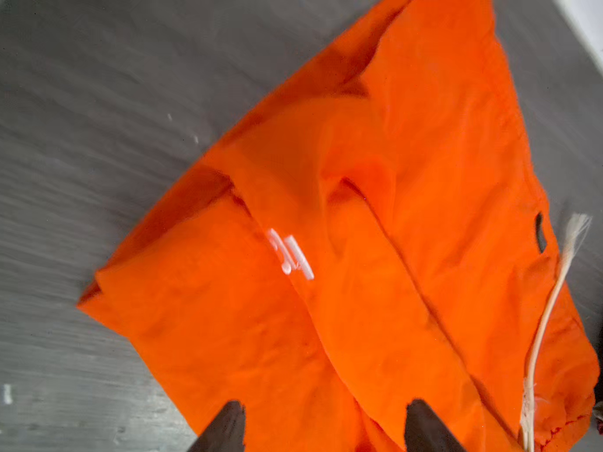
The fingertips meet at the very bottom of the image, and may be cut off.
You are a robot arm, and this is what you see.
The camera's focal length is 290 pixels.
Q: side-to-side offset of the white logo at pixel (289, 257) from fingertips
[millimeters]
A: Left: 15 mm
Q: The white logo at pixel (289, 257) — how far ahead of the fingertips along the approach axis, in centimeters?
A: 8.2 cm
